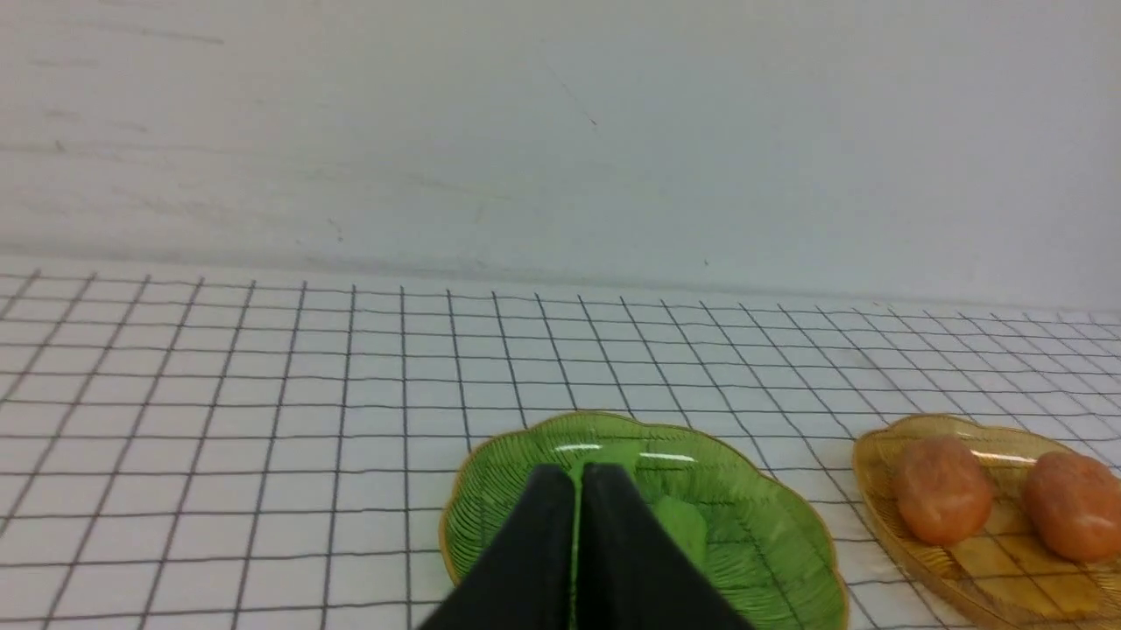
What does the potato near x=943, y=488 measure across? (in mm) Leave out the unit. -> 68
